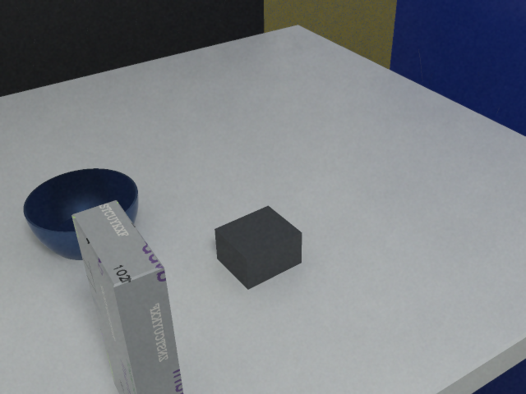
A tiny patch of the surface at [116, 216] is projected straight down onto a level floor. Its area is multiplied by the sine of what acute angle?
Roughly 90 deg
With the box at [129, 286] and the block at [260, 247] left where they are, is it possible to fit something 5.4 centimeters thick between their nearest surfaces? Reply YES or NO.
YES
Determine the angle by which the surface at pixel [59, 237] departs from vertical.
Roughly 4 deg
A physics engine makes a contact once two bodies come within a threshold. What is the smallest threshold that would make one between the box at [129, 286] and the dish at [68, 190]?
Roughly 10.4 centimeters
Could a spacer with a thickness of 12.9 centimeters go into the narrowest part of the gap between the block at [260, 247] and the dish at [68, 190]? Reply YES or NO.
NO
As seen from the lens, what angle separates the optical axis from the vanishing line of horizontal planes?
Roughly 35 deg
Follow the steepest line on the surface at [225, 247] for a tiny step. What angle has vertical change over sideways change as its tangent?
Roughly 90 deg
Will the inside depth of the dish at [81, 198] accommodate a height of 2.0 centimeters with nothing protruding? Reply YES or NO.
YES
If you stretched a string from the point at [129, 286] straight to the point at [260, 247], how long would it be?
Roughly 17.4 centimeters
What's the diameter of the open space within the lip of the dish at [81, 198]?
Roughly 8.1 centimeters
